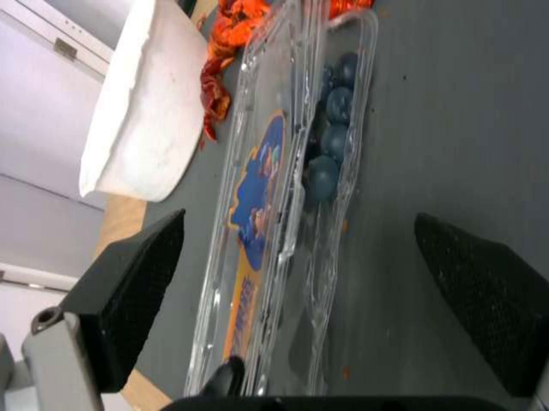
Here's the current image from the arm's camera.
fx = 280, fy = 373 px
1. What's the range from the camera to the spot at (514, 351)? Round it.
7 cm
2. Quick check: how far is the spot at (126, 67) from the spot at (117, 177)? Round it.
19 cm
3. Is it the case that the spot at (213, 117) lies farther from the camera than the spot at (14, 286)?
No
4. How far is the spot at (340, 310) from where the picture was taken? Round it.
15 cm
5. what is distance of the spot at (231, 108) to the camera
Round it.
31 cm
